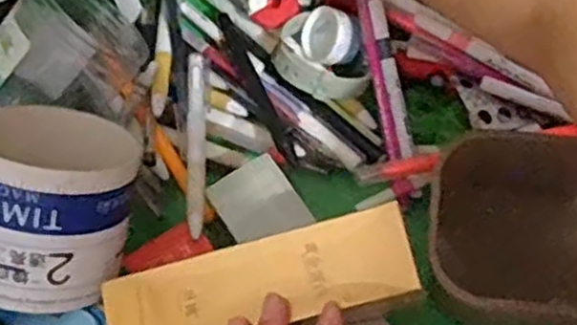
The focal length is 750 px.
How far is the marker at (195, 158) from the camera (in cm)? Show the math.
Edge pixels: (197, 53), (195, 239)
Actual size across the view ≈ 12.5 cm
Size in the image = √((197 − 195)² + (239 − 53)²) = 186 px
Distance from the camera = focal length × actual size / size in the image = 750 × 12.5 / 186 = 50.4 cm
